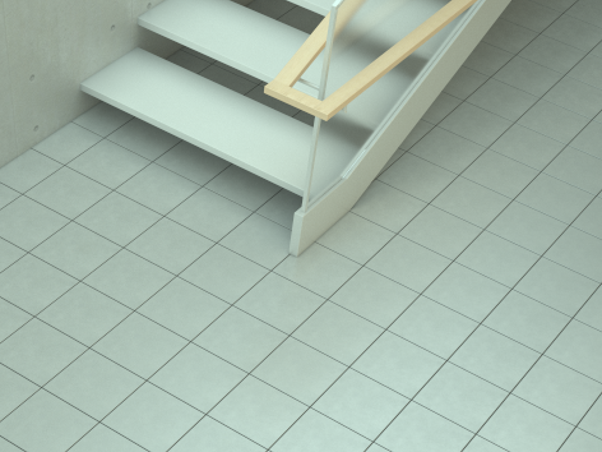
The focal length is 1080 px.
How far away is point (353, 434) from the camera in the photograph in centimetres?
466

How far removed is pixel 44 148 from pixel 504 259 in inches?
95.7

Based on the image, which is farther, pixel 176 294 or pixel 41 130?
pixel 41 130

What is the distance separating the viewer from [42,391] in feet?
15.3

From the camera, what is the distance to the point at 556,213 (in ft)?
20.0

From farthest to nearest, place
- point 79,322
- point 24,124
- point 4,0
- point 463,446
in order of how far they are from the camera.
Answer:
point 24,124, point 4,0, point 79,322, point 463,446

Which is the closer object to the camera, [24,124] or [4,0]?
[4,0]

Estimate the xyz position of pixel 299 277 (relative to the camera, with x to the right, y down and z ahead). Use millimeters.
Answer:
(-6, 237, 5456)

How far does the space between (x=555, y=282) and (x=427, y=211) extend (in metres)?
0.77

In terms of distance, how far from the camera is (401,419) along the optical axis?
4766 mm

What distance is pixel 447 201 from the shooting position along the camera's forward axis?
6083mm

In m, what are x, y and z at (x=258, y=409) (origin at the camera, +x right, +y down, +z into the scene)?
(-0.17, 0.74, 4.71)

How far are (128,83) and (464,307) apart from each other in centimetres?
220

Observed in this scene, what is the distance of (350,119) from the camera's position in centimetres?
552

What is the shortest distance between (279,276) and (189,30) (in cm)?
166

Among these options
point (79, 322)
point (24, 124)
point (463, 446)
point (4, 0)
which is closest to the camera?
point (463, 446)

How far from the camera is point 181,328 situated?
5070 millimetres

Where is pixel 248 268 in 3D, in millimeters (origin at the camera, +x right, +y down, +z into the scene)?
(-250, 194, 5468)

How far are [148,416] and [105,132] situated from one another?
6.88ft

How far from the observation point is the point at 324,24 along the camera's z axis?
17.3 ft

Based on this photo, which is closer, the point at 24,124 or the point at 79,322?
the point at 79,322

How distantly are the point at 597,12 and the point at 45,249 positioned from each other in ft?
13.5

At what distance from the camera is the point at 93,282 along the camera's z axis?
5259mm
